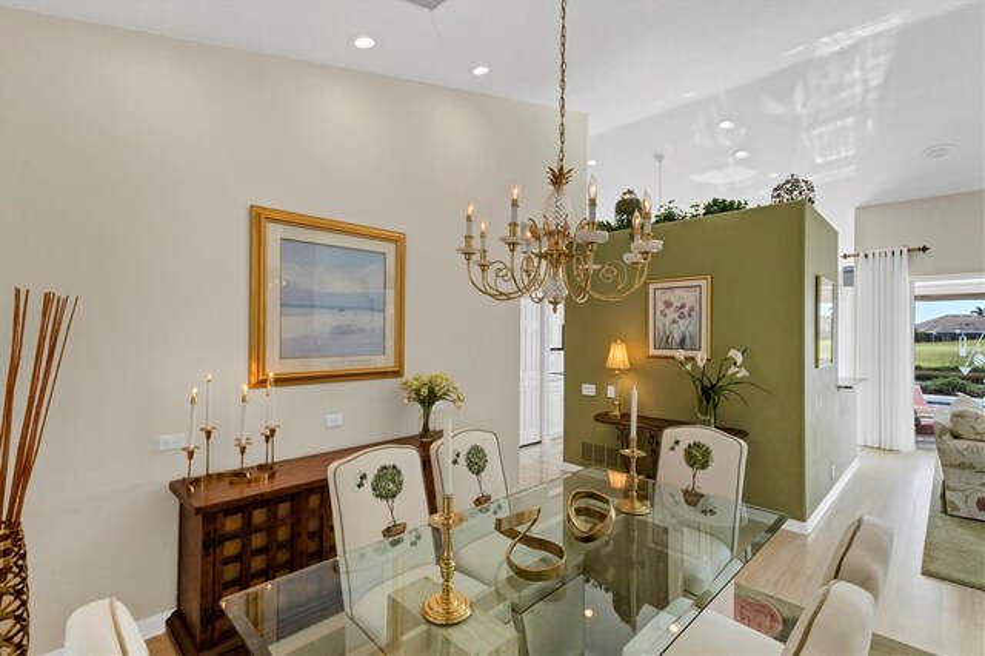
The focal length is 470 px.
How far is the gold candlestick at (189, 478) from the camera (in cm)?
229.1
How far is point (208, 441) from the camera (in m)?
2.420
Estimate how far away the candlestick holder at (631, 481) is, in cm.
226.8
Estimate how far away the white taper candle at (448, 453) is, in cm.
134.8
